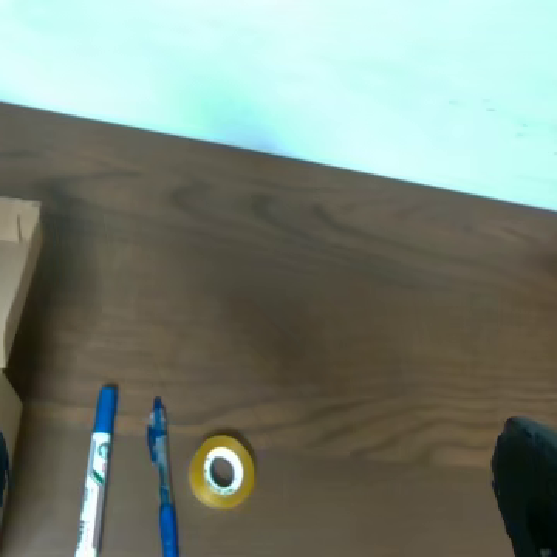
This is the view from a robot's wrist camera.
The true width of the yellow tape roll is 2.2 inches.
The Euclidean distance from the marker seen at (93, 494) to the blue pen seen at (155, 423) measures 3.0 inches.
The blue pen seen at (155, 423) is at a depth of 17.4 inches.
